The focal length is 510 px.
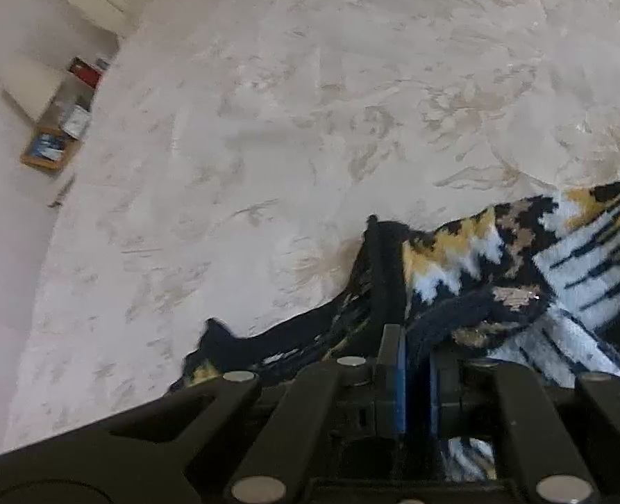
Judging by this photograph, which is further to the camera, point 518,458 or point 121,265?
point 121,265

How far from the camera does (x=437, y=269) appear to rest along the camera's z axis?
0.877 ft

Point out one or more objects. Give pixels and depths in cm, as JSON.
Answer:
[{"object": "sweater", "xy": [582, 264], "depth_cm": 21.3}, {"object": "small bedside table", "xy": [55, 132], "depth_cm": 166.7}]

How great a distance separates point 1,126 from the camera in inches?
65.25

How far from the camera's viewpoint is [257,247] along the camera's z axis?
0.425 m

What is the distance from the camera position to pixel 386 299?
0.912ft

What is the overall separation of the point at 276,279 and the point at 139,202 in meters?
0.384

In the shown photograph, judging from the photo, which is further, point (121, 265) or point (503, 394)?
point (121, 265)

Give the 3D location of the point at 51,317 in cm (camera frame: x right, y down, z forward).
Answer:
(-43.7, 11.3, 78.6)

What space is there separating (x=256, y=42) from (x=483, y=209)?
0.499 metres

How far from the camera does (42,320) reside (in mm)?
823

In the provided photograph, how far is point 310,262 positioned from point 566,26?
9.37 inches

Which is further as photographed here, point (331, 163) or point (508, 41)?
point (331, 163)

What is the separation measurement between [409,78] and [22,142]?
1815 mm

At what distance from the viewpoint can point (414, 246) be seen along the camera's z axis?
28.3cm

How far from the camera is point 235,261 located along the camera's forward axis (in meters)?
0.439

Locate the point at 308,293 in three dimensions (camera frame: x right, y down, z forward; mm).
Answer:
(-1, 28, 357)

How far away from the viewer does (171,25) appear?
1.063 m
